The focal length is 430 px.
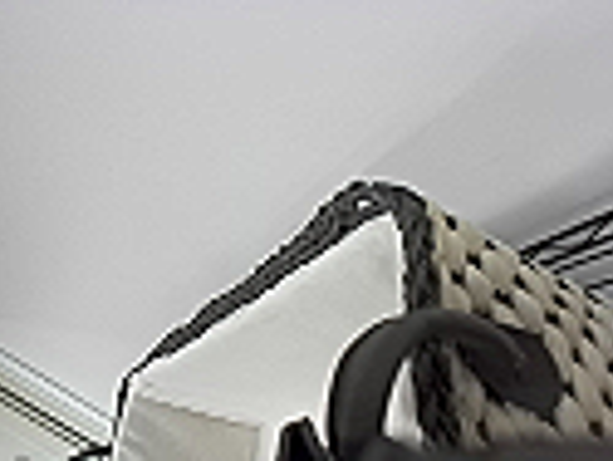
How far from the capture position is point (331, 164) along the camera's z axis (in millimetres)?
438

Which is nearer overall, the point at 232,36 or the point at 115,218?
the point at 232,36

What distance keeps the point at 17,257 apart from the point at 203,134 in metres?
0.61

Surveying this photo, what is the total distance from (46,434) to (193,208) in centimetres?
240.0

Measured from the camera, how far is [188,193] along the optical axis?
0.53m

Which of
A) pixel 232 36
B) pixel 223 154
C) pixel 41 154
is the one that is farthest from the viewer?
pixel 41 154

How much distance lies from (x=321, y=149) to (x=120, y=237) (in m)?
0.39

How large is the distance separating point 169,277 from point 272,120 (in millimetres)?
373

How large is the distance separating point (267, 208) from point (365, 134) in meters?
0.16

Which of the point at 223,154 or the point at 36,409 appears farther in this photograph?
the point at 36,409

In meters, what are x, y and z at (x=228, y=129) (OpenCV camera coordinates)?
(-0.083, -0.106, 0.446)

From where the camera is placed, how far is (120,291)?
76.5 centimetres

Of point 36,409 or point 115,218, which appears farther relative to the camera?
point 36,409

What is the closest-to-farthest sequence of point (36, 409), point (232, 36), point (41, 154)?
point (232, 36)
point (41, 154)
point (36, 409)

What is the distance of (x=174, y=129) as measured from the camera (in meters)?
0.47

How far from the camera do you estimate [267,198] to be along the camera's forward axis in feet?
1.63

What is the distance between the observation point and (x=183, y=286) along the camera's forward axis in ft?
2.24

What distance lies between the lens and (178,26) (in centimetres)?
38.0

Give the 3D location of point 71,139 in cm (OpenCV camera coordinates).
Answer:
(-30.7, -11.9, 52.8)

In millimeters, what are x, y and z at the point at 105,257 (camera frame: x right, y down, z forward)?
(-347, 47, 706)

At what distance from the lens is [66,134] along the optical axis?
52.4cm

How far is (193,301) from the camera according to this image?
0.70 m

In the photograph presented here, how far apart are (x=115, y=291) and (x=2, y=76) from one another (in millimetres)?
420
